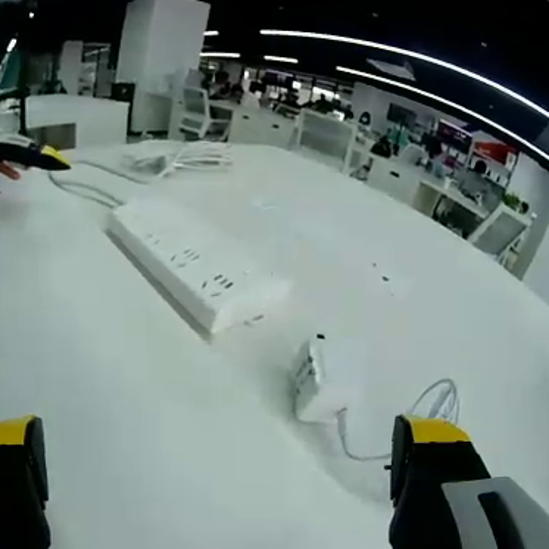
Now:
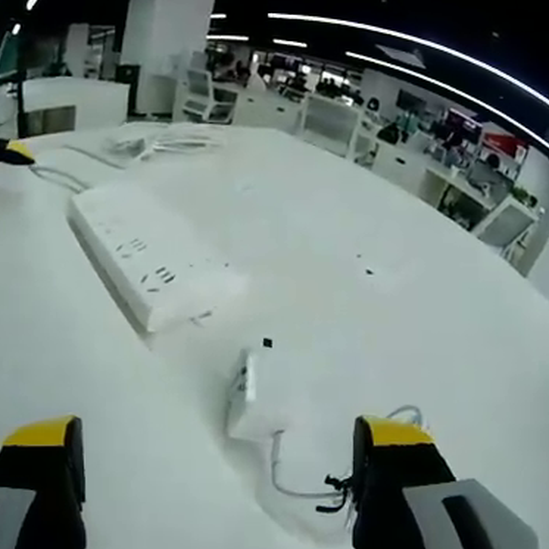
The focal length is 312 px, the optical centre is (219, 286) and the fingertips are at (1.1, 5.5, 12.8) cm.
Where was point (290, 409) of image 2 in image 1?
[354, 389]
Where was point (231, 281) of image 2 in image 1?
[277, 288]
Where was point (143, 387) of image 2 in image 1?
[215, 382]
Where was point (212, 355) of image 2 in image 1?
[271, 351]
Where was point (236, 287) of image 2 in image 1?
[280, 294]
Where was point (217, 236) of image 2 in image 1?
[251, 248]
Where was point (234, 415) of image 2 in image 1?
[304, 399]
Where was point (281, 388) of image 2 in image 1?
[347, 371]
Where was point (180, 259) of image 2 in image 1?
[234, 268]
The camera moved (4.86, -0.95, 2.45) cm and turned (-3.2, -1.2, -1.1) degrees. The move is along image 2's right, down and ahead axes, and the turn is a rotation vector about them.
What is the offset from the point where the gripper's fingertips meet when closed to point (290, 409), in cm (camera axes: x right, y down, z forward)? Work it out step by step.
Same point in image 1: (354, 389)
Lens distortion: too large to triangulate
Estimated depth ≈ 15.1 cm
Right of the camera ≈ 3.7 cm
Down from the camera ≈ 6.5 cm
Offset = (right, down, depth) − fingertips = (3.7, 6.5, 15.1) − (1.1, 5.5, 12.8) = (2.6, 1.0, 2.3) cm
Would closing now pinch that exact spot? no
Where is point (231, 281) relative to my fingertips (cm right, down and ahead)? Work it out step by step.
Same point in image 1: (277, 288)
Lens distortion: small
Corrected for the turn = (277, 288) rotated by (3.2, 1.2, 1.1) degrees = (284, 272)
Disparity in x = 284 − 231 = 53 px
Pixels from centre = 284 − 219 = 65 px
Depth = (focal length × move right − pixels from centre × move ahead) ÷ disparity = (312 × 4.86 − 65 × 2.45) ÷ 53 = (1516.32 − 159.25) ÷ 53 = 1357.07 ÷ 53 = 25.6 cm
Right of the camera = (x − centre x) × depth ÷ focal length = (231 − 219) × 25.6 ÷ 312 = 1.0 cm
Down from the camera = (y − centre y) × depth ÷ focal length = (281 − 286) × 25.6 ÷ 312 = -0.4 cm
Offset = (right, down, depth) − fingertips = (1.0, -0.4, 25.6) − (1.1, 5.5, 12.8) = (-0.1, -5.9, 12.8) cm
Would closing now pinch that exact spot? no
